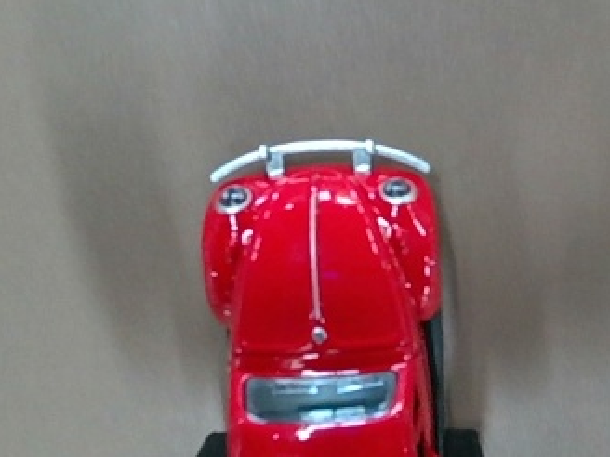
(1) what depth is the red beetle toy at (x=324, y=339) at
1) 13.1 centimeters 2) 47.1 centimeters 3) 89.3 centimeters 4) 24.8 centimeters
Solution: 1
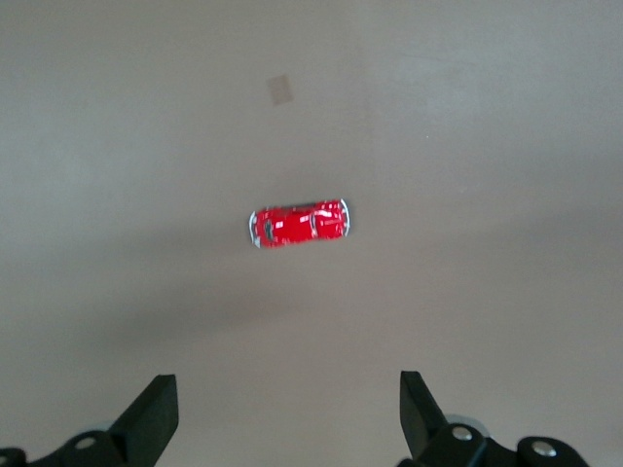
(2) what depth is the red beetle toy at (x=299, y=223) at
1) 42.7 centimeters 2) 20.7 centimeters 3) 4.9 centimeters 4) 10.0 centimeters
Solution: 1
